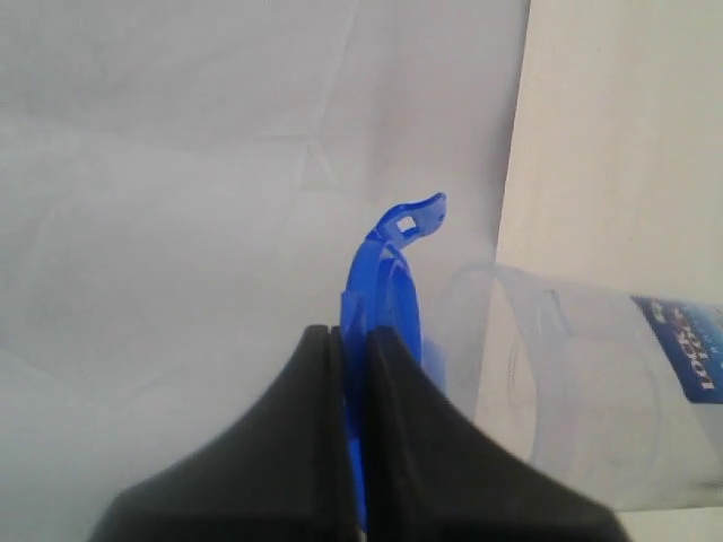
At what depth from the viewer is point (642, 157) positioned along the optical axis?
1.146 feet

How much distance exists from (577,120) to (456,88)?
121 mm

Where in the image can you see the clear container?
(588,385)

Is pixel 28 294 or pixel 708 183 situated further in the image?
pixel 28 294

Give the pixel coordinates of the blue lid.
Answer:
[390, 265]

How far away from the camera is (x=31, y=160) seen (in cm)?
41.8

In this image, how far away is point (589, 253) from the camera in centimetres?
38.7

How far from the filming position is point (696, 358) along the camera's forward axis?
175 millimetres

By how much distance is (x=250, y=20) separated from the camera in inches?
17.51

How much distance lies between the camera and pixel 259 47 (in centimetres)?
45.0

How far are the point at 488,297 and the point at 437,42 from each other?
0.763 ft

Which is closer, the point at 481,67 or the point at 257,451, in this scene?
the point at 257,451

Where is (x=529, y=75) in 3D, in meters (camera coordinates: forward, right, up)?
(0.489, 0.149, 0.149)

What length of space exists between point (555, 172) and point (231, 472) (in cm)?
41.6

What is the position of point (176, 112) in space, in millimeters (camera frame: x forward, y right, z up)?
(440, -143, 105)

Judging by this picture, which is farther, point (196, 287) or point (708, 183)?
point (196, 287)

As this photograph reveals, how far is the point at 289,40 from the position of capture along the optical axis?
455 millimetres

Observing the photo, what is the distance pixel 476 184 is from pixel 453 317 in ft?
0.404

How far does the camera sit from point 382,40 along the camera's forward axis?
476 millimetres
